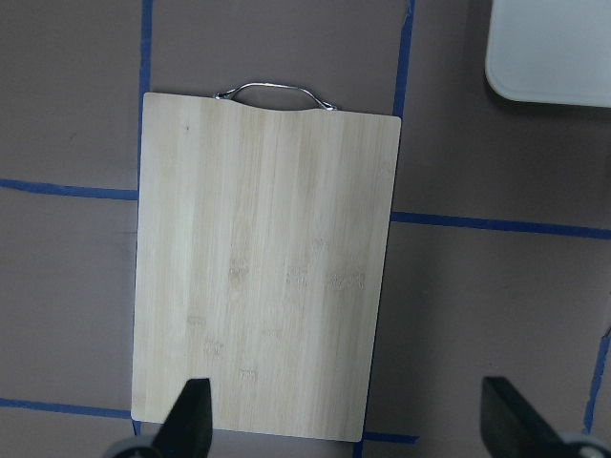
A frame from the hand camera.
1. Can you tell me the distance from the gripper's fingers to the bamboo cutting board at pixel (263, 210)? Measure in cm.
The gap is 28.7 centimetres.
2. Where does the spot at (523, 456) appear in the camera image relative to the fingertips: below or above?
In the camera image, the spot at (523, 456) is below the fingertips.
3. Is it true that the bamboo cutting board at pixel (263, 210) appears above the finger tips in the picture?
Yes.
